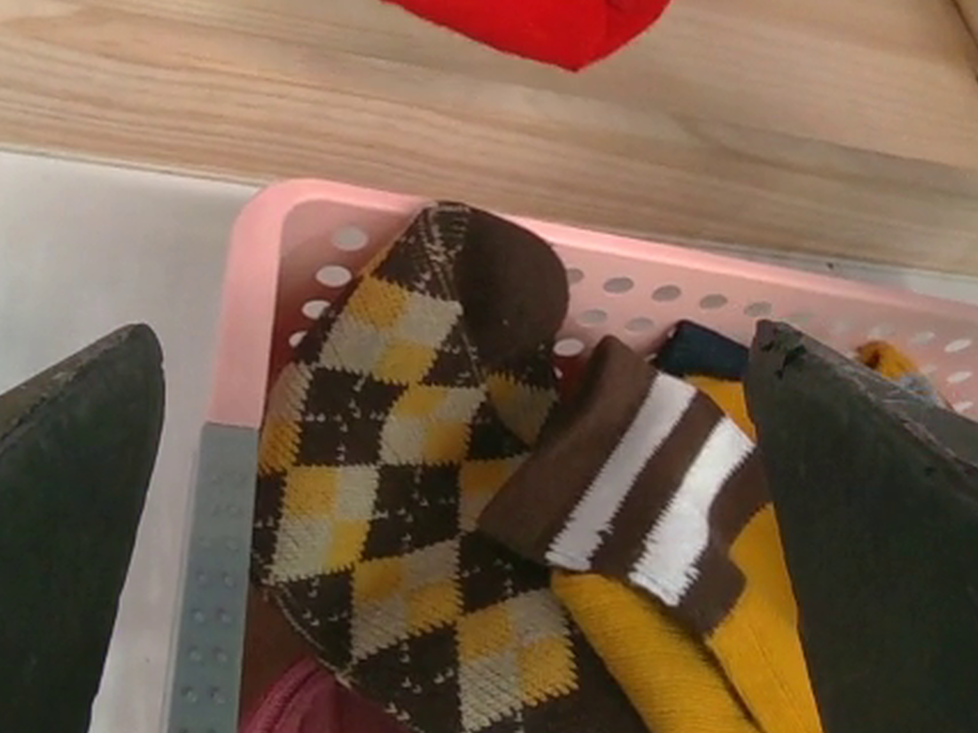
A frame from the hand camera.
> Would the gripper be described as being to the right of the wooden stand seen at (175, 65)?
Yes.
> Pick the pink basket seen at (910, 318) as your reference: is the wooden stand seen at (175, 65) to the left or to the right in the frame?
Left.
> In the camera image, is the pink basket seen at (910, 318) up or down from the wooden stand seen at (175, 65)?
Down.
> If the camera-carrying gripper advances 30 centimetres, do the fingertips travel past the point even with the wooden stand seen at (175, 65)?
Yes.
